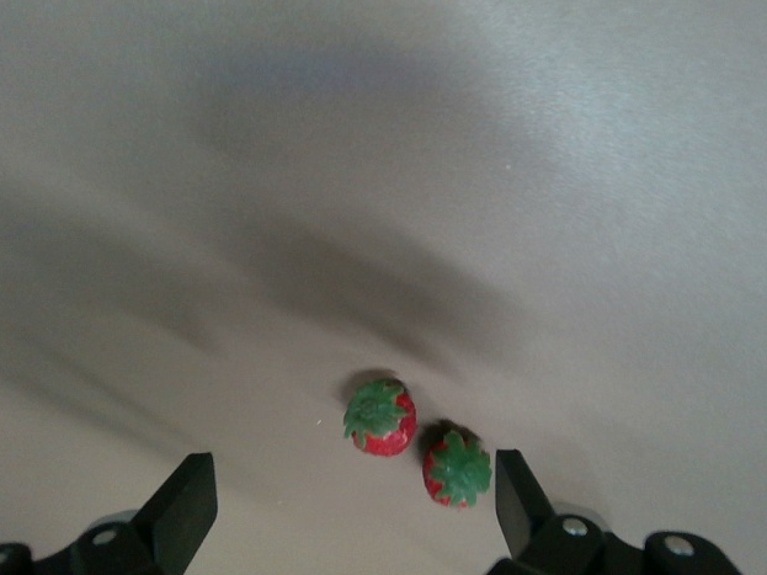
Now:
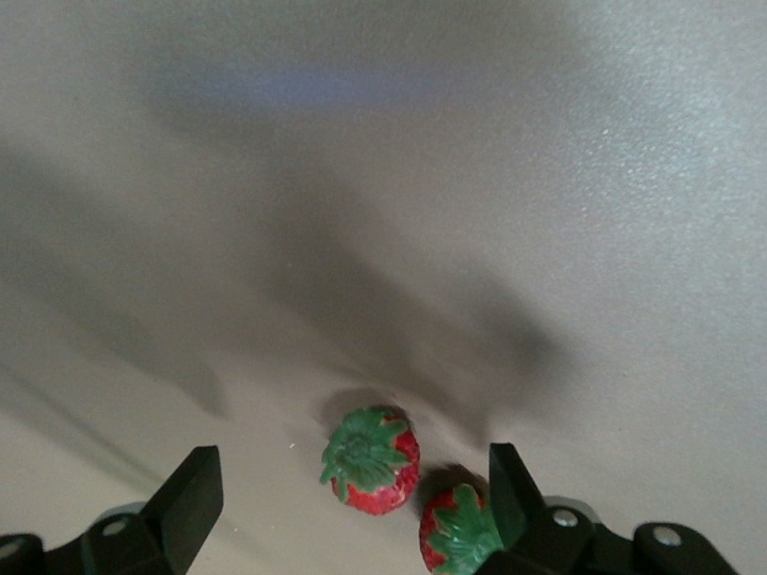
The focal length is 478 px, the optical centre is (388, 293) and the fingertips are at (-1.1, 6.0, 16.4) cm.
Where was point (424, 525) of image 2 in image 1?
[424, 464]
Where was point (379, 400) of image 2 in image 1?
[383, 375]
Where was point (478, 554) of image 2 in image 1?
[466, 478]
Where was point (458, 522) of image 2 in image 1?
[449, 457]
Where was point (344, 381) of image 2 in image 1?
[354, 363]
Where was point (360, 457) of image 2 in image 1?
[371, 413]
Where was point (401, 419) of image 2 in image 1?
[400, 386]
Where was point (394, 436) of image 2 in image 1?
[395, 396]
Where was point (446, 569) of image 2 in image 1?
[444, 492]
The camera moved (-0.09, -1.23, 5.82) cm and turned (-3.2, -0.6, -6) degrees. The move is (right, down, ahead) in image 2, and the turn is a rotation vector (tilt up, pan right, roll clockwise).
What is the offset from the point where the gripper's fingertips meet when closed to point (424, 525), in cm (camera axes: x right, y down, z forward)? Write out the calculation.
Match in image 1: (424, 464)
Lens distortion: small
With the camera's turn undone = (424, 464) rotated by (3.2, 0.6, 6) degrees = (412, 438)
Shift in y = 438 − 525 = -87 px
Pixels from centre = 438 − 293 = 145 px
Depth = (focal length × move down − pixels from centre × move ahead) ÷ shift = (478 × (-1.23) − 145 × 5.82) ÷ (-87) = (-587.94 − 843.9) ÷ (-87) = -1431.84 ÷ (-87) = 16.5 cm
Right of the camera = (x − centre x) × depth ÷ focal length = (424 − 388) × 16.5 ÷ 478 = 1.2 cm
Down from the camera = (y − centre y) × depth ÷ focal length = (525 − 293) × 16.5 ÷ 478 = 8.0 cm
From the fingertips = (right, down, depth) − fingertips = (1.2, 8.0, 16.5) − (-1.1, 6.0, 16.4) = (2.3, 2.0, 0.1) cm
Between the fingers? no
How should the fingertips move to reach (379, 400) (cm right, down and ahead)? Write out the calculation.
Match in image 1: (383, 375)
Lens distortion: small
With the camera's turn undone = (383, 375) rotated by (3.2, 0.6, 6) degrees = (381, 347)
Shift in y = 347 − 400 = -53 px
Pixels from centre = 347 − 293 = 54 px
Depth = (focal length × move down − pixels from centre × move ahead) ÷ shift = (478 × (-1.23) − 54 × 5.82) ÷ (-53) = (-587.94 − 314.28) ÷ (-53) = -902.22 ÷ (-53) = 17.0 cm
Right of the camera = (x − centre x) × depth ÷ focal length = (379 − 388) × 17.0 ÷ 478 = -0.3 cm
Down from the camera = (y − centre y) × depth ÷ focal length = (400 − 293) × 17.0 ÷ 478 = 3.8 cm
From the fingertips = (right, down, depth) − fingertips = (-0.3, 3.8, 17.0) − (-1.1, 6.0, 16.4) = (0.8, -2.2, 0.6) cm
Between the fingers? no
